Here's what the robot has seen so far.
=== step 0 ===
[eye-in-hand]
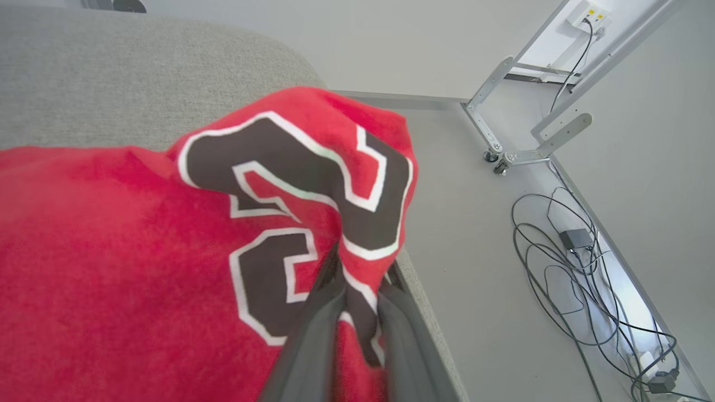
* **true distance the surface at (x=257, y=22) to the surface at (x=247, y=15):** 2.1 cm
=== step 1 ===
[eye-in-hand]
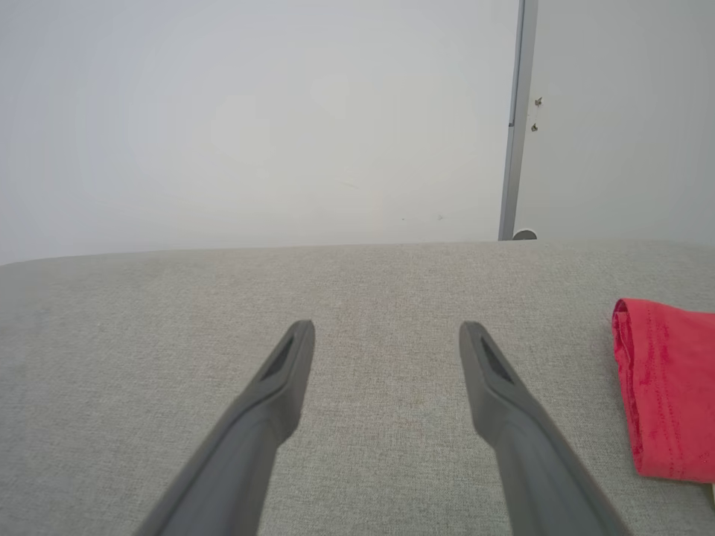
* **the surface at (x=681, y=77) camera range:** 52.9 cm
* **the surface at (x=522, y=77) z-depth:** 52.2 cm
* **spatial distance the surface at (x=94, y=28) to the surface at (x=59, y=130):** 20.7 cm
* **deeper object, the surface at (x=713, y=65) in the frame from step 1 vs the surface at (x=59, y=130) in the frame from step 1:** The surface at (x=59, y=130) in the frame from step 1
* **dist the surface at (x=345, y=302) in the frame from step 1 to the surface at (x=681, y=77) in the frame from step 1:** 64.2 cm
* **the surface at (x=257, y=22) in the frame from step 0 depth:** 53.4 cm
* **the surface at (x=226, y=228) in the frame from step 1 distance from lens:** 71.7 cm
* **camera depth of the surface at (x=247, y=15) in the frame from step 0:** 51.8 cm
